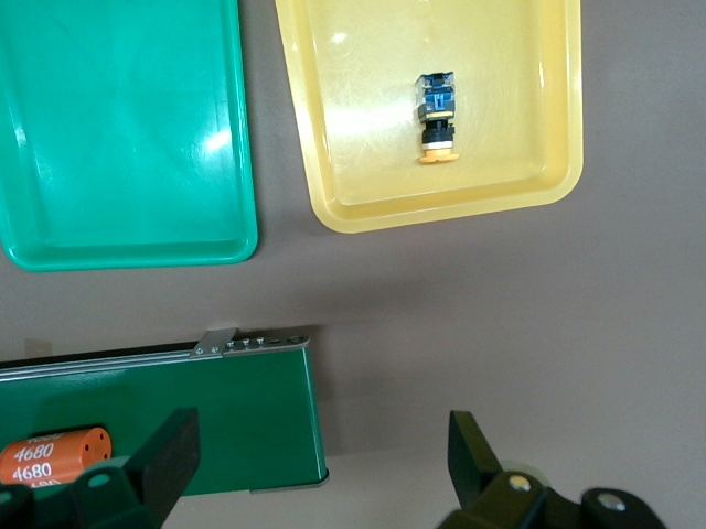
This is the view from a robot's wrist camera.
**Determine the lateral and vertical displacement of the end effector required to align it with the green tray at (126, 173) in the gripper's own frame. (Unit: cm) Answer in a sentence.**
Getting the TCP in line with the green tray at (126, 173) takes 21.9 cm left and 12.2 cm up.

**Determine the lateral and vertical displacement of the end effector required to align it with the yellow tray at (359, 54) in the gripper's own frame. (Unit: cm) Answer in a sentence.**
Getting the TCP in line with the yellow tray at (359, 54) takes 1.6 cm right and 23.3 cm up.

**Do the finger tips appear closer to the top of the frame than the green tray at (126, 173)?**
No.

